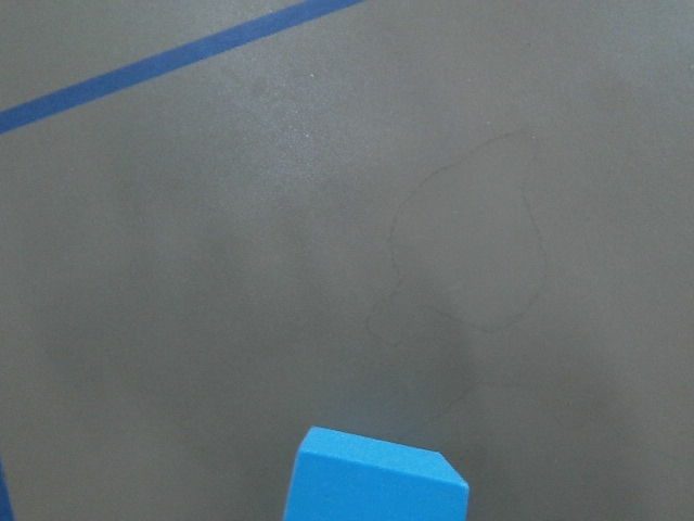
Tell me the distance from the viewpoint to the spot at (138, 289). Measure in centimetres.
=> I'd estimate 20.4 cm.
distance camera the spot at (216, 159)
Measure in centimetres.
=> It's about 21.4 cm away.
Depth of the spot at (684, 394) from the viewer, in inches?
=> It's 7.7 in away.
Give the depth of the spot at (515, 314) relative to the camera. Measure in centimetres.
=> 20.1 cm.
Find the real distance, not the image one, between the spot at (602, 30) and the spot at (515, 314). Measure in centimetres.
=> 13.5 cm or so.
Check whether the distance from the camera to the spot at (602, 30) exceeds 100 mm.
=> yes
